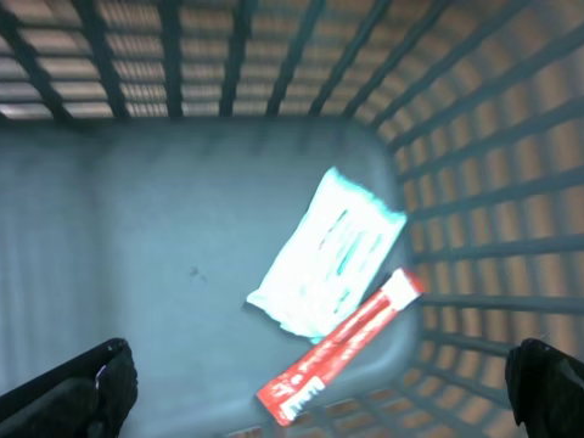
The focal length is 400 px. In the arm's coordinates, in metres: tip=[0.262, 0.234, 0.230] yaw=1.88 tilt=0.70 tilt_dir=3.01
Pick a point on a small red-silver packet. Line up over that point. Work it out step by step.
Small red-silver packet: at (295, 387)
Spot straight below the gripper: (229, 309)
Error right in the image ≈ 0.048 m
Error up in the image ≈ -0.055 m
Image right, in the arm's axes = (cos(yaw), sin(yaw)) = (cos(1.88), sin(1.88)) = (-0.304, 0.953)
Image up, in the arm's axes = (-sin(yaw), cos(yaw)) = (-0.953, -0.304)
Move = error right × image right + error up × image up = 0.048 × (-0.304, 0.953) + (-0.055) × (-0.953, -0.304) = (0.038, 0.062) m
New position = tip + move = (0.262, 0.234) + (0.038, 0.062) = (0.300, 0.296) m
Distance to move = √(0.038² + 0.062²) = 0.073 m
Lined up already (within 0.02 m)? 0.073 ≥ 0.02, so no
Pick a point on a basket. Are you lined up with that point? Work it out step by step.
Basket: at (149, 121)
Spot straight below the gripper: (229, 309)
Error right in the image ≈ -0.065 m
Error up in the image ≈ 0.136 m
Image right, in the arm's axes = (cos(yaw), sin(yaw)) = (cos(1.88), sin(1.88)) = (-0.304, 0.953)
Image up, in the arm's axes = (-sin(yaw), cos(yaw)) = (-0.953, -0.304)
Move = error right × image right + error up × image up = -0.065 × (-0.304, 0.953) + 0.136 × (-0.953, -0.304) = (-0.110, -0.103) m
New position = tip + move = (0.262, 0.234) + (-0.110, -0.103) = (0.152, 0.131) m
Distance to move = √((-0.110)² + (-0.103)²) = 0.151 m
Lined up (within 0.02 m)? 0.151 ≥ 0.02, so no
